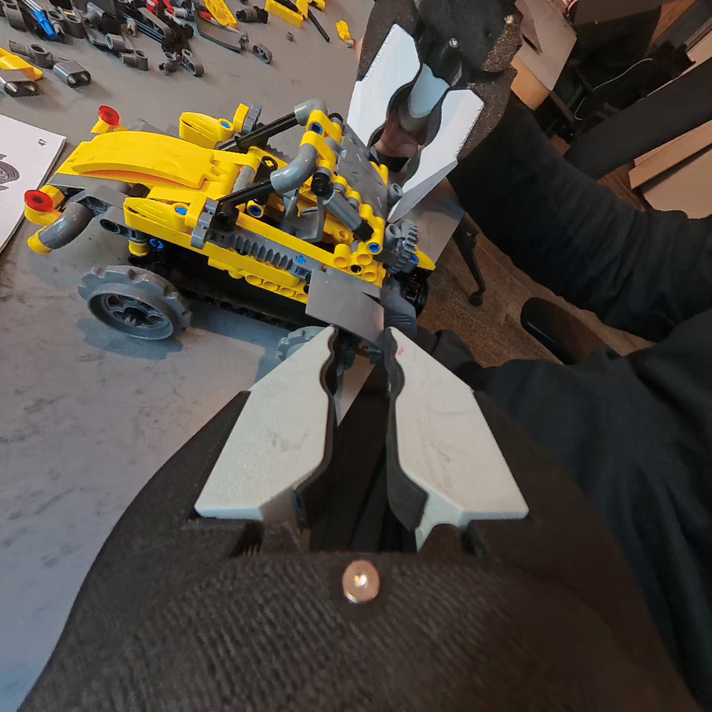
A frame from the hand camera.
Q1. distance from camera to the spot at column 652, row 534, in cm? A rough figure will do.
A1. About 17 centimetres.

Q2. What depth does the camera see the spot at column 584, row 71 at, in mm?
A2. About 2177 millimetres.

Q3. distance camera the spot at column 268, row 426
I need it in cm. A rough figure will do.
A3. About 8 centimetres.

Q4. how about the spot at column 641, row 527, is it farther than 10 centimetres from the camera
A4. Yes.

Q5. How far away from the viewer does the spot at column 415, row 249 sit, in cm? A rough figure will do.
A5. About 16 centimetres.

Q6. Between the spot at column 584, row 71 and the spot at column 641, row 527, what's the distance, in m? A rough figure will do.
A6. About 3.21 metres.

